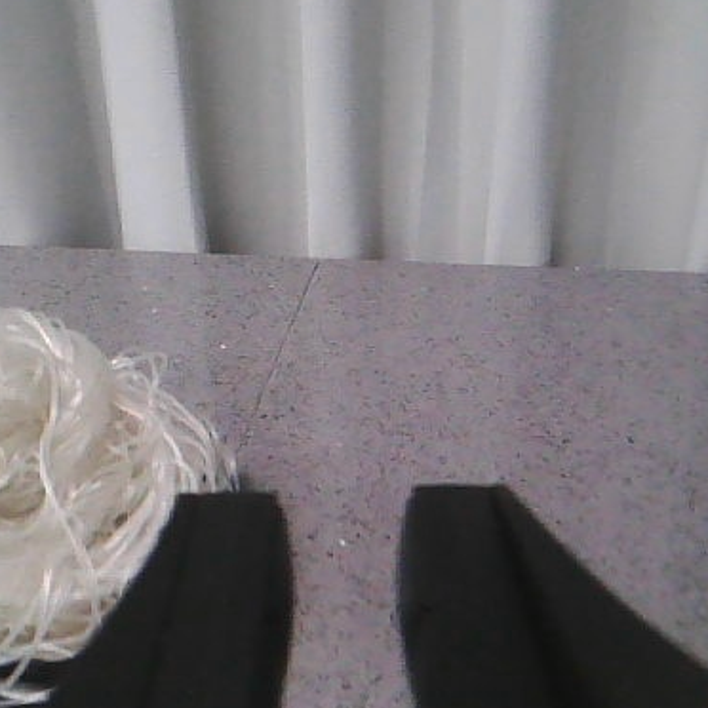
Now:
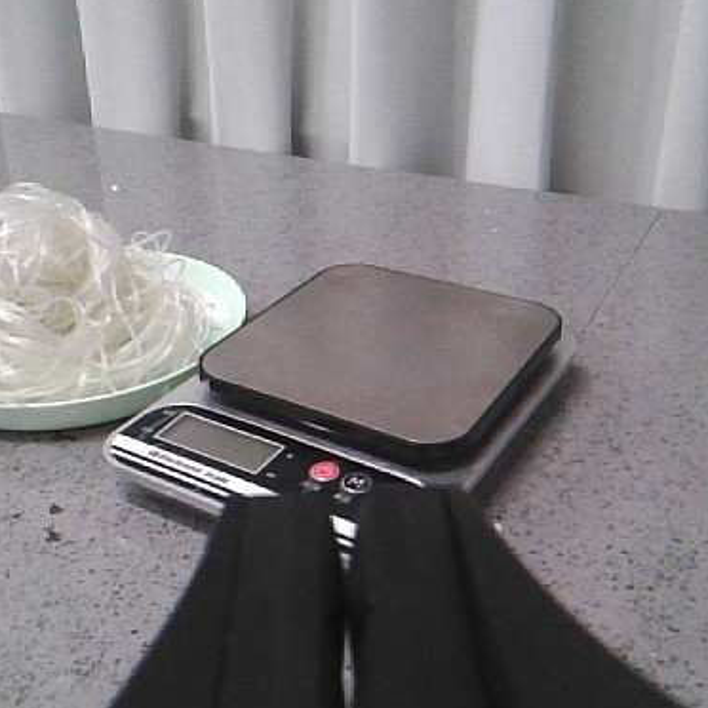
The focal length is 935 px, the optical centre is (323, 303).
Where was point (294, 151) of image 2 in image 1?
out of view
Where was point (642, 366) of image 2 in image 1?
[305, 458]
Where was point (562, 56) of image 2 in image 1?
[196, 113]
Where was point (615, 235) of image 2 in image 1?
[275, 295]
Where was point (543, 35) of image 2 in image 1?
[172, 95]
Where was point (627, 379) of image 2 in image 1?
[291, 479]
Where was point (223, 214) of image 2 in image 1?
out of view
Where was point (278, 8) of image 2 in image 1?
out of view
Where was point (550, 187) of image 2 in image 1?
[209, 243]
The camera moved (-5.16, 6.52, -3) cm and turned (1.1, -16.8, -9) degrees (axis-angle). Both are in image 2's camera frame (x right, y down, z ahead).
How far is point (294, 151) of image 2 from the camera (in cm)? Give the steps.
Same point in image 1: out of view, so can't triangulate
Depth by eye ≈ 89.4 cm
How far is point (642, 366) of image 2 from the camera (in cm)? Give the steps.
Same point in image 1: (305, 458)
Lens distortion: small
With the camera's turn undone = (305, 458) rotated by (-1.1, 16.8, 9) degrees = (558, 499)
Parallax in y = 499 − 366 = 133 px
Pixels from centre = 499 − 303 = 196 px
Depth = (focal length × move down − pixels from centre × move ahead) / parallax = (935 × 6.52 − 196 × (-3)) / 133 = (6096.2 − (-588)) / 133 = 6684.2 / 133 = 50.3 cm
